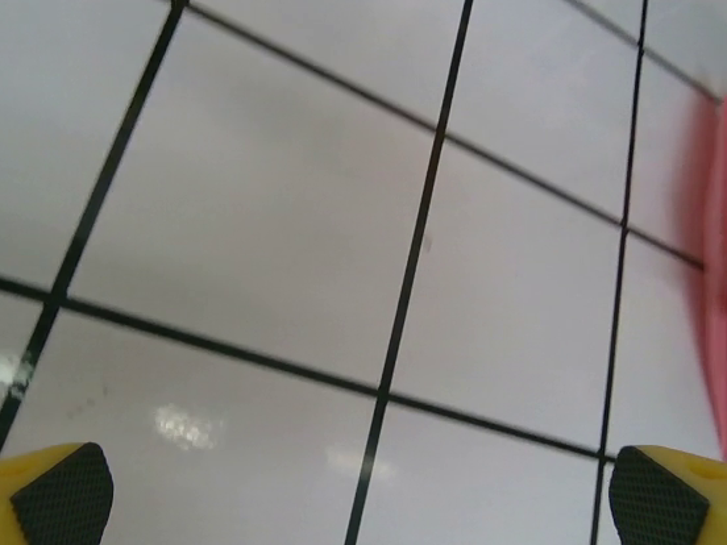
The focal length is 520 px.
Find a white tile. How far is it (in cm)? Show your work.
Position in the image: (233, 457)
Endpoints: (13, 433), (345, 527)
Apparent size = √((345 - 13)² + (527 - 433)²) = 345 px
Actual size ≈ 9.4 cm
Distance from the camera = focal length × actual size / apparent size = 520 × 9.4 / 345 = 14.2 cm
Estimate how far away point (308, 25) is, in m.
0.182
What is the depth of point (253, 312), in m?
0.156
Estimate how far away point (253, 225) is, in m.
0.161
